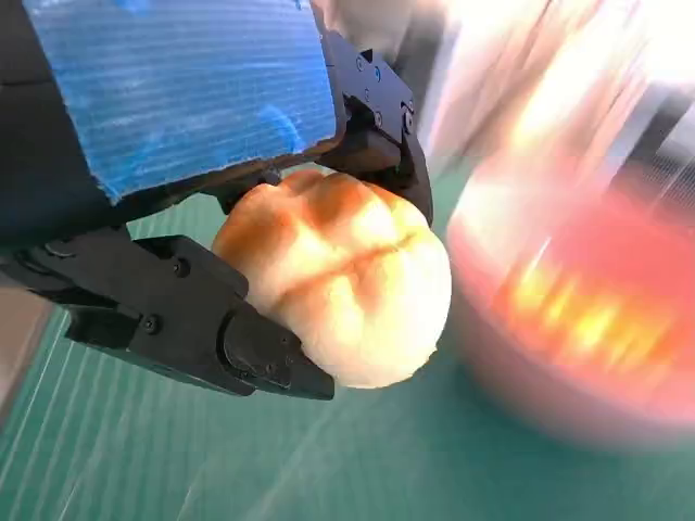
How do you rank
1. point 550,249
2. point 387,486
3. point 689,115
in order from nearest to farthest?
point 387,486
point 550,249
point 689,115

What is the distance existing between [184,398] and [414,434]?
0.461 feet

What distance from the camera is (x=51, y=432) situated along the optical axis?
0.225m

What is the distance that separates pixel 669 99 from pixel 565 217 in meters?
0.747

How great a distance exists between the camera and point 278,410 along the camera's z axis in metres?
0.257

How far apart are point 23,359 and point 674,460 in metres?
0.419

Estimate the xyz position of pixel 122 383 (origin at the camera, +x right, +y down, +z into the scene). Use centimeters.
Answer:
(-13.4, 7.2, 25.4)

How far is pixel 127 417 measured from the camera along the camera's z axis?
0.783 ft

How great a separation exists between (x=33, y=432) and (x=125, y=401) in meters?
0.045

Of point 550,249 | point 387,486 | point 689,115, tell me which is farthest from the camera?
point 689,115

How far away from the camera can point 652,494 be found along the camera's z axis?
0.257 meters

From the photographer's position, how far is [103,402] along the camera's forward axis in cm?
24.3

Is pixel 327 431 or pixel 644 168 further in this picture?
pixel 644 168

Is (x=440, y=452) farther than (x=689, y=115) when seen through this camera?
No

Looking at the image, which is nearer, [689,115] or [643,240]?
[643,240]

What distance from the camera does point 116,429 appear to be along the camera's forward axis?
0.762 feet

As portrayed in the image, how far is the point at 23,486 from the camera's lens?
0.669 feet

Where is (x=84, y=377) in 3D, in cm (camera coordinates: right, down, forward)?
(-15.7, 6.8, 25.3)

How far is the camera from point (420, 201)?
14.2 centimetres

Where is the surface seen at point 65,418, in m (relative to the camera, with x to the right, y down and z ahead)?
(-0.154, 0.086, 0.232)

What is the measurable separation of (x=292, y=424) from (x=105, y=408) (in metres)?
0.107

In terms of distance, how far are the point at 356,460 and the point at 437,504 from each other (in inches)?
1.91

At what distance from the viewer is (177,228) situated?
1.226ft
